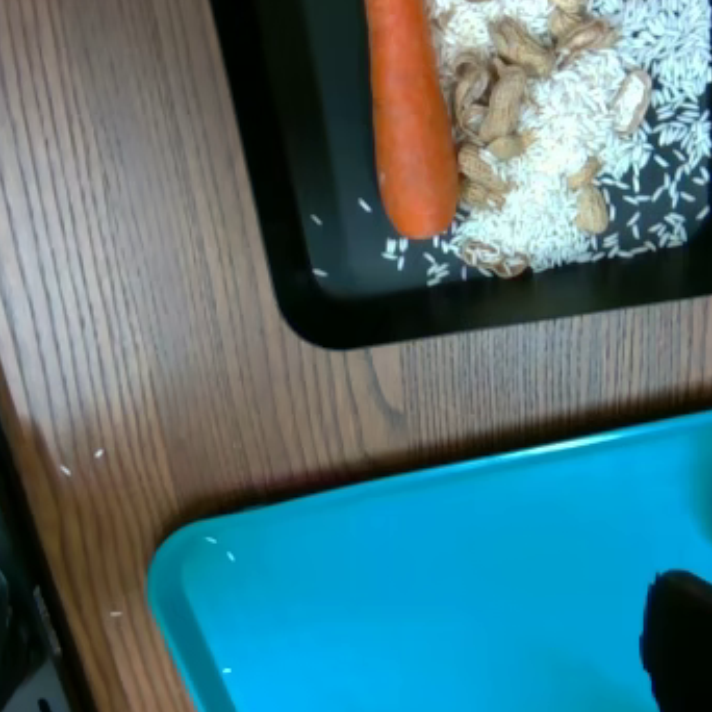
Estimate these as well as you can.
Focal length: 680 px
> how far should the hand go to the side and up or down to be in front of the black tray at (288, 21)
left by 1 cm, up by 7 cm
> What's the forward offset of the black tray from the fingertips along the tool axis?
roughly 22 cm
